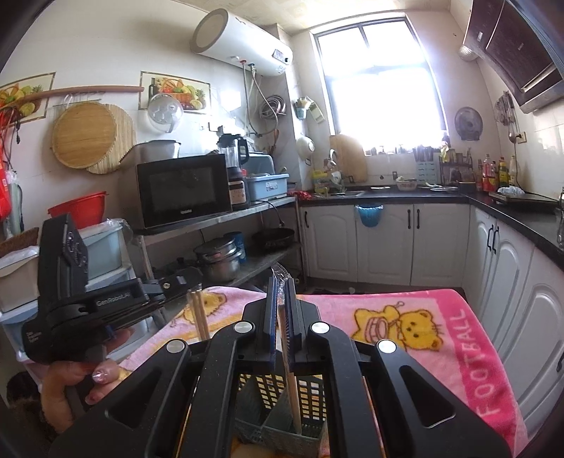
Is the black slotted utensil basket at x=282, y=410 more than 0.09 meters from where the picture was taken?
yep
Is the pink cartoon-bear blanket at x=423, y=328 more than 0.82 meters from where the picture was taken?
nope
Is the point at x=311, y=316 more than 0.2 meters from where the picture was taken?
nope
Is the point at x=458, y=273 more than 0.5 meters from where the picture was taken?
yep
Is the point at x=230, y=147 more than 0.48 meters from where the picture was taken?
yep
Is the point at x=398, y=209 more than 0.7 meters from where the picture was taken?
yep
